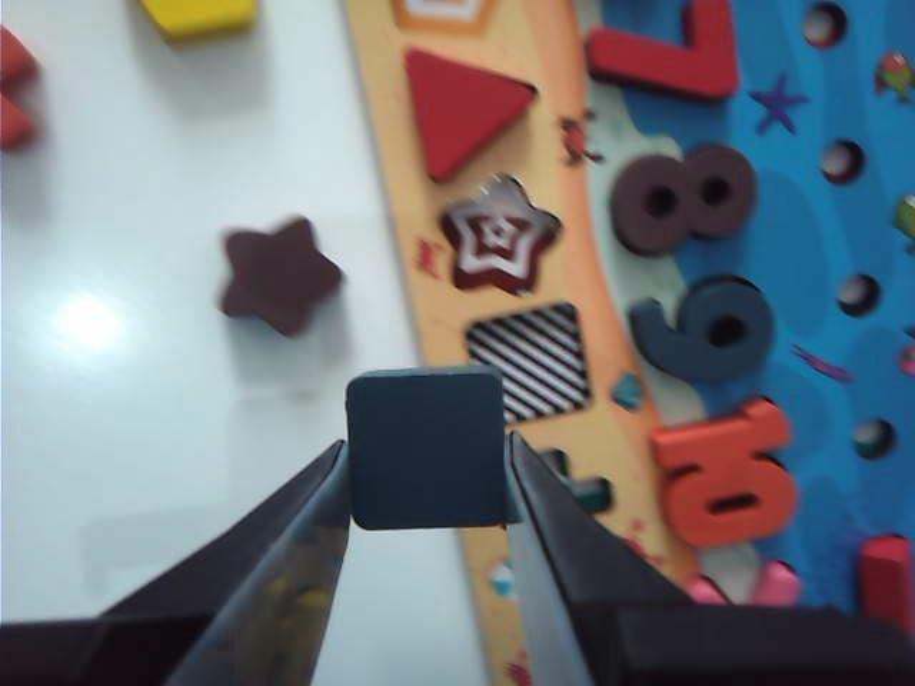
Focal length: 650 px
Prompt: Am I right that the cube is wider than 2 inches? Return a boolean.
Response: False

